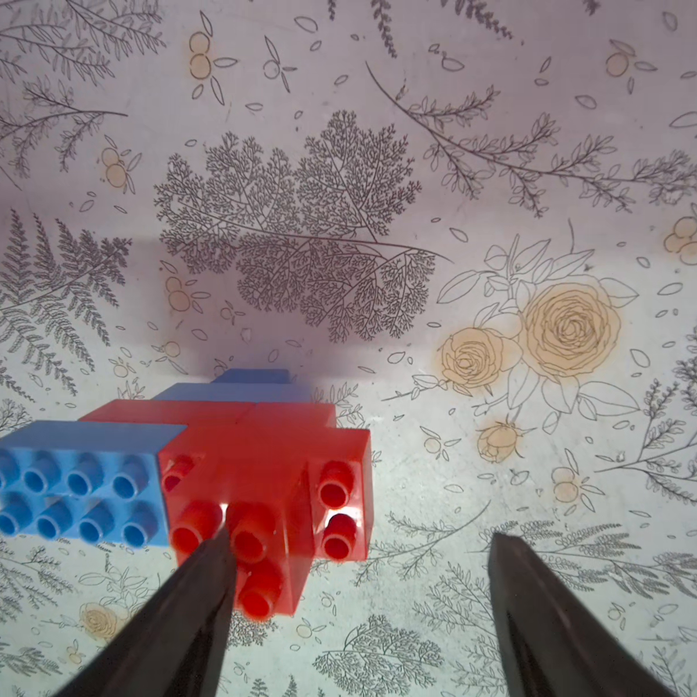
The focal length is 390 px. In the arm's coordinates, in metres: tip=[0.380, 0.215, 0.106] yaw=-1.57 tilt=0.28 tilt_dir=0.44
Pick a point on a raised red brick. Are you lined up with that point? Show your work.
Raised red brick: at (273, 568)
Where the gripper would land: (394, 414)
Offset right in the picture ≈ -0.026 m
Offset up in the picture ≈ -0.001 m
Picture right, in the arm's axes = (cos(yaw), sin(yaw)) = (cos(-1.57), sin(-1.57)) = (0.001, -1.000)
Picture up, in the arm's axes = (-sin(yaw), cos(yaw)) = (1.000, 0.001)
Move = offset right · picture right + offset up · picture up = -0.026 · (0.001, -1.000) + (-0.001) · (1.000, 0.001) = (-0.001, 0.026) m
New position = tip + move = (0.380, 0.215) + (-0.001, 0.026) = (0.379, 0.241) m
Distance to move = √((-0.001)² + 0.026²) = 0.026 m
Lined up (within 0.02 m)? 0.026 ≥ 0.02, so no
